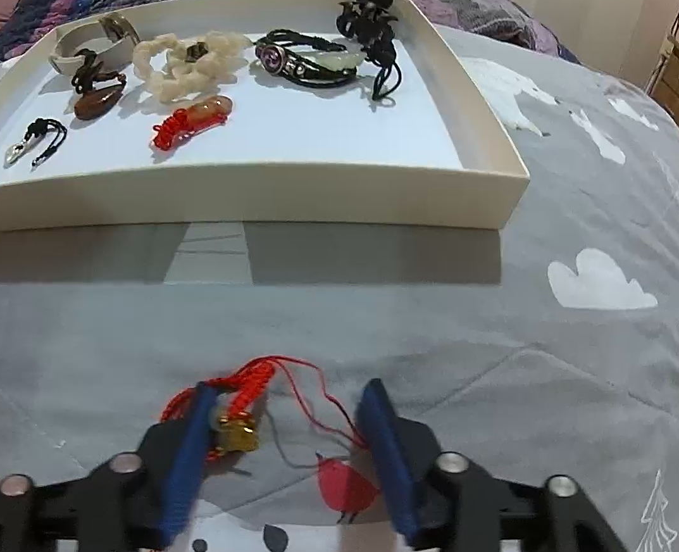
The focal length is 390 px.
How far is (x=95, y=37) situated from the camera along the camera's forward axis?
0.799 feet

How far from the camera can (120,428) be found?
4.29 inches

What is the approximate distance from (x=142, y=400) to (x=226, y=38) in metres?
0.225

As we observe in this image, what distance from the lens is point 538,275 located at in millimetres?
163

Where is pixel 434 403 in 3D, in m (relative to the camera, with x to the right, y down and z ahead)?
(0.034, 0.043, 0.127)

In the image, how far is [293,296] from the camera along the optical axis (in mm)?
145

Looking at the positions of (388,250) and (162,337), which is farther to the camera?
(388,250)

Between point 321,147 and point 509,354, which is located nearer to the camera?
point 509,354

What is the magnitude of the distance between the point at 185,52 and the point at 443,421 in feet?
0.869

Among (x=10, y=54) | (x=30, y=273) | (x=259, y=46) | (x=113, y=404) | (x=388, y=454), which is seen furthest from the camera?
(x=10, y=54)

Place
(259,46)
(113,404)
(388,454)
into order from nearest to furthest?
(388,454), (113,404), (259,46)

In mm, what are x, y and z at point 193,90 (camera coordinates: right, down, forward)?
(-87, -117, 211)

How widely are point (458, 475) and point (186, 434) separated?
2.48 inches

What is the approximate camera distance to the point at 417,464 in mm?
77

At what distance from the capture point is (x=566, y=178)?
0.205 meters

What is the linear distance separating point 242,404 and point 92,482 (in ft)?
0.178

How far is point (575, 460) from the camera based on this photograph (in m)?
0.118

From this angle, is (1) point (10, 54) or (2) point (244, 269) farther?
(1) point (10, 54)

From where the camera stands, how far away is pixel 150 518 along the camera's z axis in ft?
0.184

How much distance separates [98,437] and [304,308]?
88 mm

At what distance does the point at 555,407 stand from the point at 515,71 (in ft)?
0.917

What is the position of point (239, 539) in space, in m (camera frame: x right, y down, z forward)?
(-0.028, 0.080, 0.096)

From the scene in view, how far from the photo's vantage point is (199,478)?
0.264 ft
